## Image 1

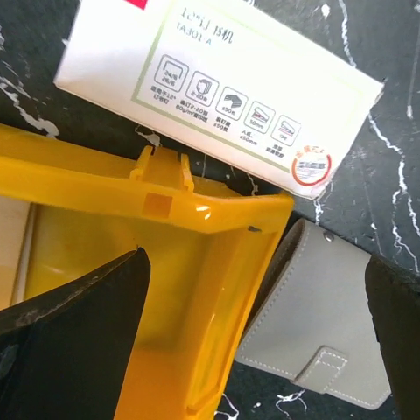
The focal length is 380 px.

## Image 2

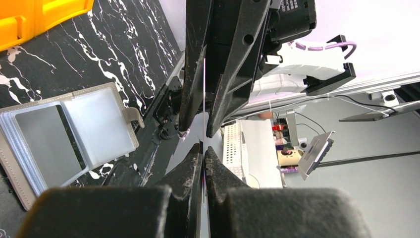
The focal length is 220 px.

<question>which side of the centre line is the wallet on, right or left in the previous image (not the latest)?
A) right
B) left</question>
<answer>A</answer>
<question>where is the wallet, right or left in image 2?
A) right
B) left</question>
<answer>B</answer>
